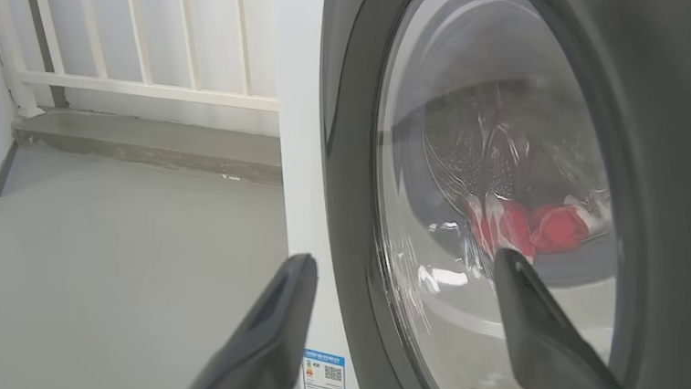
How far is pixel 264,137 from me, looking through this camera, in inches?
65.1 inches
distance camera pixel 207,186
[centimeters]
151.7 centimeters
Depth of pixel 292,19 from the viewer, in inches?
18.1 inches
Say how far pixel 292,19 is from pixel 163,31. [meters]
1.266 meters
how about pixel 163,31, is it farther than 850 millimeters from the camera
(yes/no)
Yes
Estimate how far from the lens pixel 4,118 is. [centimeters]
173.2 centimeters
